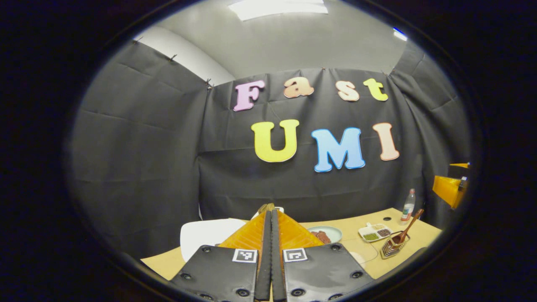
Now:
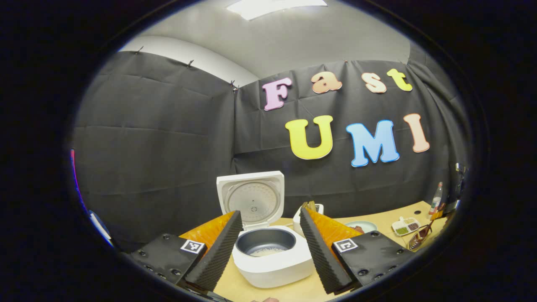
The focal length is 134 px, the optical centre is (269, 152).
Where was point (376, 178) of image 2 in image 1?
[340, 184]
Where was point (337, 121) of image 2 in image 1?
[304, 125]
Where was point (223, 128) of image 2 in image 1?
[191, 125]
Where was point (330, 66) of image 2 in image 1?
[306, 72]
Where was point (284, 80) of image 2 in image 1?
[257, 83]
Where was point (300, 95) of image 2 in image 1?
[270, 98]
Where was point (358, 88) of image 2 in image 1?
[331, 95]
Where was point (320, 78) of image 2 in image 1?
[294, 83]
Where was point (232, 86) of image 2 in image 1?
[207, 84]
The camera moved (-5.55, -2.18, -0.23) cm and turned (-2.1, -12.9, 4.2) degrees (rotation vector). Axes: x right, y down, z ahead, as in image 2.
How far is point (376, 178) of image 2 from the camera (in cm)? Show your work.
In image 1: (340, 184)
Lens distortion: too large to triangulate
Estimated depth ≈ 64.4 cm
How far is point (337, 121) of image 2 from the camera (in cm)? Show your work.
In image 1: (304, 125)
Lens distortion: too large to triangulate
Estimated depth ≈ 82.9 cm
